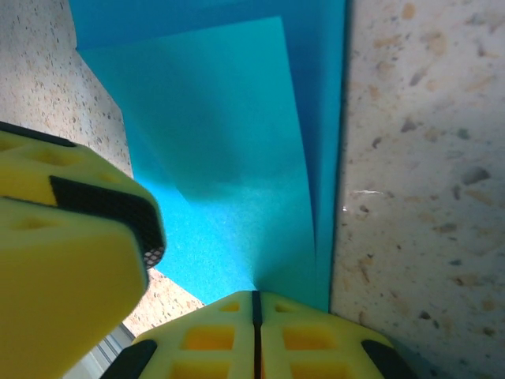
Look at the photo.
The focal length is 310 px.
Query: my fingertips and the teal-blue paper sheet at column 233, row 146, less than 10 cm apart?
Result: yes
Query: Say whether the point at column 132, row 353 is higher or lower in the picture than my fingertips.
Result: lower
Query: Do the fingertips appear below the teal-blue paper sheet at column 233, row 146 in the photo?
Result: yes
